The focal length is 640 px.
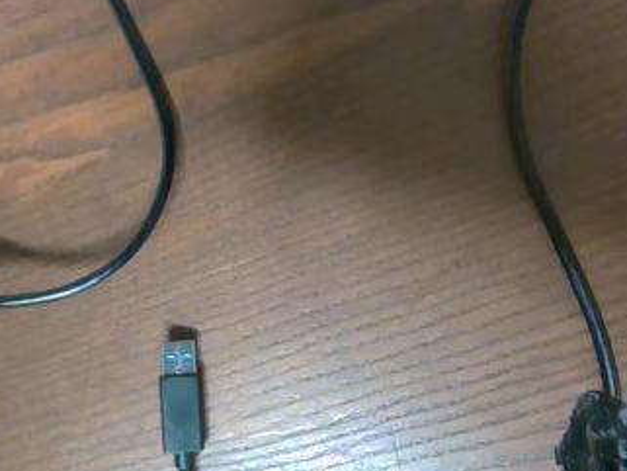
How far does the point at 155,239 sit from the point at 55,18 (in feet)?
0.32

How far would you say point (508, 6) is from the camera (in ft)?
0.73

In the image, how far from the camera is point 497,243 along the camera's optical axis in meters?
0.22

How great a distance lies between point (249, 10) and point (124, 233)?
95 millimetres

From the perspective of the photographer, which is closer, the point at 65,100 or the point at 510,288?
the point at 510,288

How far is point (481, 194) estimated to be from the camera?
0.22 m

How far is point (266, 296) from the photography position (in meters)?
0.23

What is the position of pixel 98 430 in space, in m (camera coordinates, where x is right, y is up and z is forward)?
(-0.081, -0.074, 0.231)

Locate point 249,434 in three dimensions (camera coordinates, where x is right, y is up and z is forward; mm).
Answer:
(-23, -71, 225)

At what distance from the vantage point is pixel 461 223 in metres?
0.22

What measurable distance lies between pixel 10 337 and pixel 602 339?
0.21 meters

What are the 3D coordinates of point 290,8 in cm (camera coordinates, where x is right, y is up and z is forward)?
(-0.9, 8.2, 23.2)

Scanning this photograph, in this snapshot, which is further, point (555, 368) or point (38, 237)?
point (38, 237)

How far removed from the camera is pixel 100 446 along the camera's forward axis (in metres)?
0.23

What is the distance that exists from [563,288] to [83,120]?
182 millimetres

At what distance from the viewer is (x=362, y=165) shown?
226mm

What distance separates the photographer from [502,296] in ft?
0.72

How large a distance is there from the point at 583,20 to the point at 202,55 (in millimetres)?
130

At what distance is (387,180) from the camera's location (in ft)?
0.74

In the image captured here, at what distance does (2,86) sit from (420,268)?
17.8 centimetres
